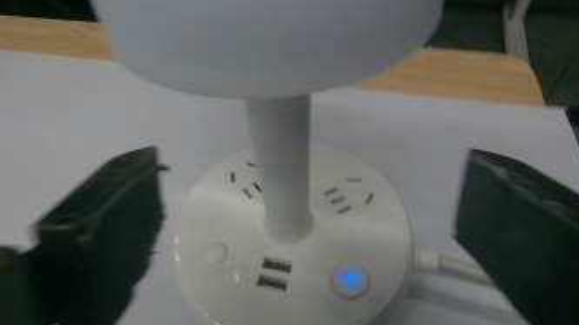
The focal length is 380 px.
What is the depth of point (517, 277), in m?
0.07
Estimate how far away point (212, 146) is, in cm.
26.9
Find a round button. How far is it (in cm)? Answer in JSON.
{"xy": [348, 278], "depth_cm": 16.4}
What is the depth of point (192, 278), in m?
0.17
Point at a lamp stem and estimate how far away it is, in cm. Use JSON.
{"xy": [277, 115], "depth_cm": 12.6}
